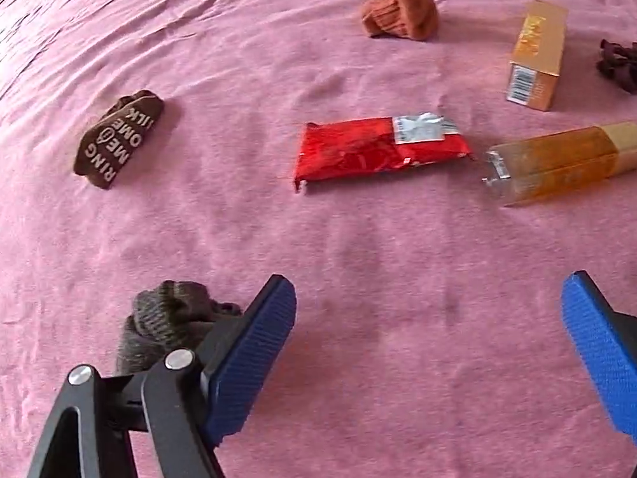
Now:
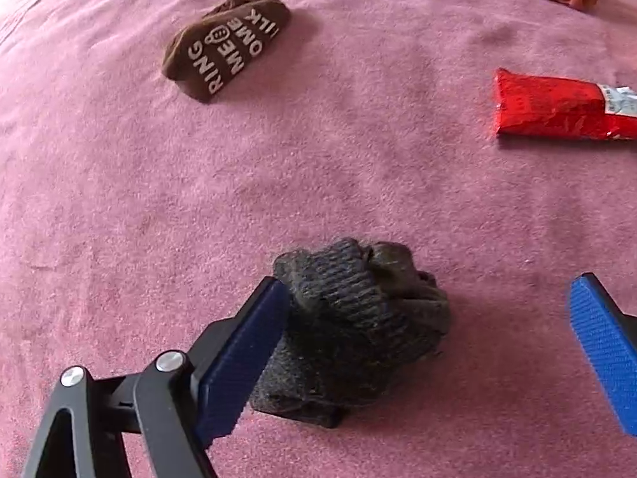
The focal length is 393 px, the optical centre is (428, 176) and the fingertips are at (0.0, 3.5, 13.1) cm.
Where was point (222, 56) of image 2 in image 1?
[110, 151]
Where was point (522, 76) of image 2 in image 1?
[324, 126]
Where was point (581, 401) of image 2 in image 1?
[365, 412]
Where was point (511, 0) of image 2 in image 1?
[351, 48]
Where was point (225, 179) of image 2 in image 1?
[115, 246]
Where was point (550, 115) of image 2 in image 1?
[339, 158]
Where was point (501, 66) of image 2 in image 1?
[312, 119]
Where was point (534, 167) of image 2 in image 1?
[333, 206]
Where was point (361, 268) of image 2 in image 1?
[161, 299]
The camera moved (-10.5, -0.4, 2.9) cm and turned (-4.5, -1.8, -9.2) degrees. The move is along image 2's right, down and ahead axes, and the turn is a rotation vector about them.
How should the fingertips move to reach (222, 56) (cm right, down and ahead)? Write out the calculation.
Match in image 1: (110, 151)
Lens distortion: too large to triangulate
Depth by eye ≈ 19.6 cm
Right of the camera ≈ -11.9 cm
Down from the camera ≈ -6.9 cm
From the fingertips = (right, down, depth) − fingertips = (-11.9, -6.9, 19.6) − (0.0, 3.5, 13.1) = (-11.9, -10.4, 6.5) cm
Between the fingers? no
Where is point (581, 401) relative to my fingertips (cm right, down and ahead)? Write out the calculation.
Match in image 1: (365, 412)
Lens distortion: too large to triangulate
Depth by eye ≈ 13.6 cm
Right of the camera ≈ 6.4 cm
Down from the camera ≈ 9.4 cm
From the fingertips = (right, down, depth) − fingertips = (6.4, 9.4, 13.6) − (0.0, 3.5, 13.1) = (6.4, 5.9, 0.5) cm
Between the fingers? no
